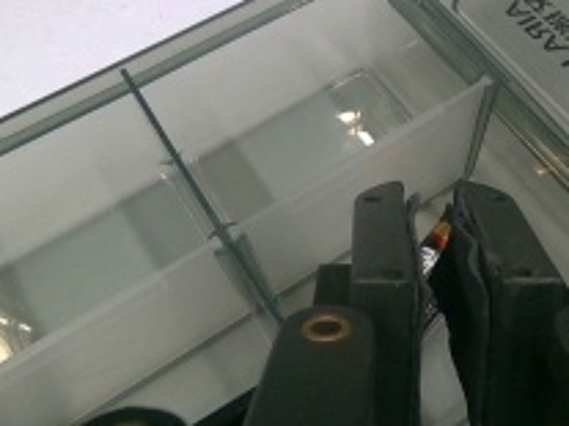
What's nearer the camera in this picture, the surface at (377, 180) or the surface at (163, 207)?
surface at (377, 180)
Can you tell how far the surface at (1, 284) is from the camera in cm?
16.3
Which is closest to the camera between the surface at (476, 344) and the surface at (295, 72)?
surface at (476, 344)
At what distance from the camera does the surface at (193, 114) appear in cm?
15.5
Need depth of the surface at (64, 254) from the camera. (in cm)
16.4
